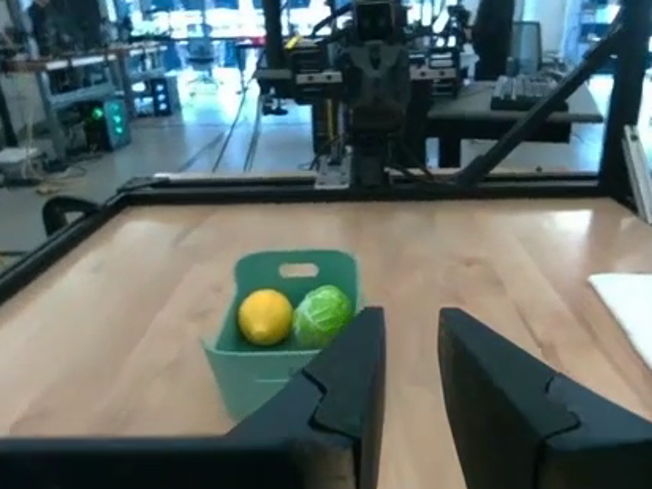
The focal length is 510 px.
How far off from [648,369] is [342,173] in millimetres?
522

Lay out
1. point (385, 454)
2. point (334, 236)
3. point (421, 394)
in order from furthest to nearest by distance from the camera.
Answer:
point (334, 236)
point (421, 394)
point (385, 454)

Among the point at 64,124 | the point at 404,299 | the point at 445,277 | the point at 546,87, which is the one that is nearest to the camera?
the point at 404,299

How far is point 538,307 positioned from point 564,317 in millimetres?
24

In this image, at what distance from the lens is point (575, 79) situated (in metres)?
0.681

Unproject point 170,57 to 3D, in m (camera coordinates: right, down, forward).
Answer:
(-1.407, -1.698, 4.775)

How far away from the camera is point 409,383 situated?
369mm

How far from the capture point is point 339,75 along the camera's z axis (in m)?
0.563

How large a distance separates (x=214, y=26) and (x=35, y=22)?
137.7cm

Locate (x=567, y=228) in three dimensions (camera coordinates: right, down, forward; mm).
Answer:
(304, -20, 622)

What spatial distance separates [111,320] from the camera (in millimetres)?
476

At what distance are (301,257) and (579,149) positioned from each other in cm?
71.3

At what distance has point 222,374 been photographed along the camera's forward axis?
0.332 meters

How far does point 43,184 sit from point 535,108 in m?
3.844

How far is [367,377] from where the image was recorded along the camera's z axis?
0.074m

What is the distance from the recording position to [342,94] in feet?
1.842

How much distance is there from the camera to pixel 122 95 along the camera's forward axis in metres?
4.691

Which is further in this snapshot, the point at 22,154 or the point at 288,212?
the point at 22,154

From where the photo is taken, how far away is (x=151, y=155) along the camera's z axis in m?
4.318

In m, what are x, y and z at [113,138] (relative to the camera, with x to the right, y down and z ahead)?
(-1.837, -0.921, 4.599)

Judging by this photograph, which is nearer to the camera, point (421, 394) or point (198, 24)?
point (421, 394)

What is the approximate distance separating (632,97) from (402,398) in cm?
57.9

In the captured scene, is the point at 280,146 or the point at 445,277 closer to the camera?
the point at 445,277
